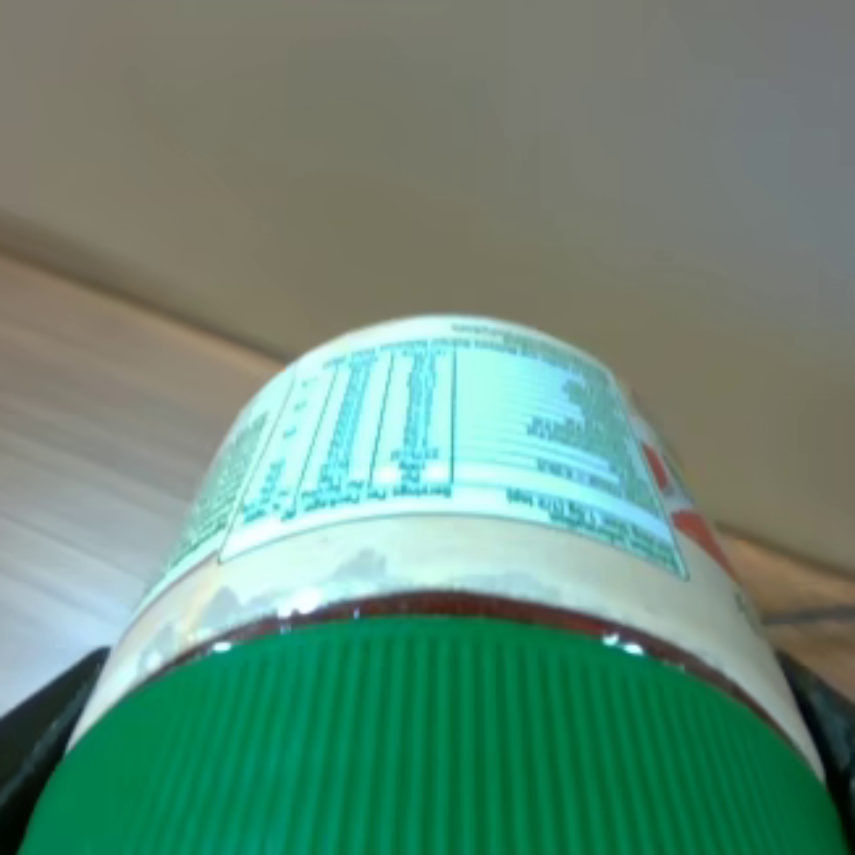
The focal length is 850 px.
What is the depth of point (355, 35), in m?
0.292
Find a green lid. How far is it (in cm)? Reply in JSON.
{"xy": [415, 735], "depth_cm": 5.4}
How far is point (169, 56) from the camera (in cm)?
34.6
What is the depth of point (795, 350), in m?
0.307
